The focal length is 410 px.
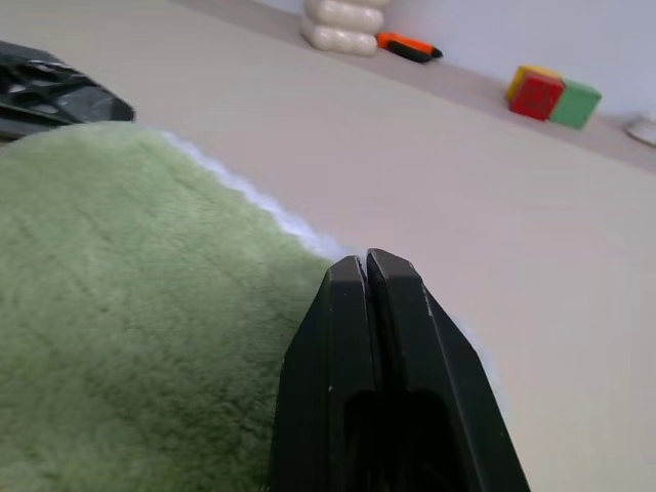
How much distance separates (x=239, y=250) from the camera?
10.8 centimetres

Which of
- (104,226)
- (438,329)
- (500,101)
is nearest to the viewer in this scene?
(438,329)

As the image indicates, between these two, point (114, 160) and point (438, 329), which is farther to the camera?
point (114, 160)

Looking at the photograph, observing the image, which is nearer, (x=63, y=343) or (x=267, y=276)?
(x=63, y=343)

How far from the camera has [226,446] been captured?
0.072m

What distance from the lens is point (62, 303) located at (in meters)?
0.084

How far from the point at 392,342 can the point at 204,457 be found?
39 mm

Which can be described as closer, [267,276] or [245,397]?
[245,397]

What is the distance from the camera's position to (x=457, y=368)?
62 millimetres

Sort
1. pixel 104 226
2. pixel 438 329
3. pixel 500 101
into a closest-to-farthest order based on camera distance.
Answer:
pixel 438 329 → pixel 104 226 → pixel 500 101

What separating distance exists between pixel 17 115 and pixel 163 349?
0.093m

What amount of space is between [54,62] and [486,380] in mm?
155

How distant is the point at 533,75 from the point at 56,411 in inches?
19.48

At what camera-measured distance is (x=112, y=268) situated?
94 millimetres

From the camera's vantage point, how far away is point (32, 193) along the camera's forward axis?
102mm

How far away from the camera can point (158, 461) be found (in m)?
0.069

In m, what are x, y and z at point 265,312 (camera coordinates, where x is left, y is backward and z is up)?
(0.014, -0.095, -0.016)

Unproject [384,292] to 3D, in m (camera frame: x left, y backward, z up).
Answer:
(-0.011, -0.073, -0.009)

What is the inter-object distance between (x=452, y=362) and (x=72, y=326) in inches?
2.89

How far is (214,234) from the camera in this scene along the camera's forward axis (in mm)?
110

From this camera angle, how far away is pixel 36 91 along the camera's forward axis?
0.399 ft

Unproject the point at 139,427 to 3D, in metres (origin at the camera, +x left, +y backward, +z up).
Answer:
(0.033, -0.072, -0.033)

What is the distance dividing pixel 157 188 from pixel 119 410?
0.065 meters
